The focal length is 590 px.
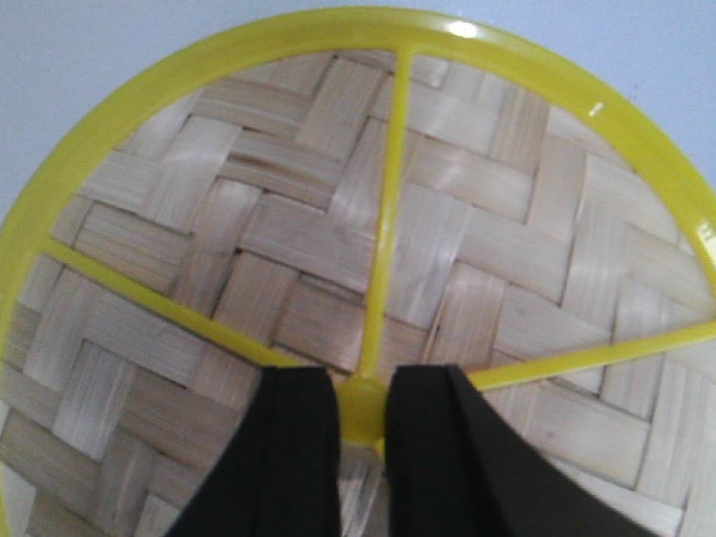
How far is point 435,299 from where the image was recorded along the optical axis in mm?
137

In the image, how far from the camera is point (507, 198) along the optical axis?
14.8cm

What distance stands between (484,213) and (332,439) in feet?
0.245

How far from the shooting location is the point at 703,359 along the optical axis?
14.2 cm

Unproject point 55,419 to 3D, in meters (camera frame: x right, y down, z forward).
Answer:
(-0.069, 0.035, 0.137)

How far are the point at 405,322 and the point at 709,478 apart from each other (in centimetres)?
7.5

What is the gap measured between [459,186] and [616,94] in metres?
0.054

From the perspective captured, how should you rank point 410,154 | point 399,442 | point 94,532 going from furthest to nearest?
point 410,154, point 94,532, point 399,442

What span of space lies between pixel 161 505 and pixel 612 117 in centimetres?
14.6

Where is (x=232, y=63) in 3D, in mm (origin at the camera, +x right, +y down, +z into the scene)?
(-34, -56, 160)

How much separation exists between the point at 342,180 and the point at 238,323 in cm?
4.3

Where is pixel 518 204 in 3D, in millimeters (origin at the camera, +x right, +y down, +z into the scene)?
(40, -16, 148)

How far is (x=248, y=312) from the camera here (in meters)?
0.135

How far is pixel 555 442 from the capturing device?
0.430 ft

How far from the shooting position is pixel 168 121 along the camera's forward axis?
0.514ft

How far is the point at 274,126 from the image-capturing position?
0.498 feet

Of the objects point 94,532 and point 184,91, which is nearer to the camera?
point 94,532

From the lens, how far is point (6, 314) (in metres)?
0.147

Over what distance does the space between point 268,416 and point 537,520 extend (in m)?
0.043

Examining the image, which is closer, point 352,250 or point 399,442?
point 399,442

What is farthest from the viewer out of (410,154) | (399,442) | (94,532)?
(410,154)

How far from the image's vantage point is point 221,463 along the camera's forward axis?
0.282ft

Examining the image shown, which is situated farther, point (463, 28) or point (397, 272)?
point (463, 28)
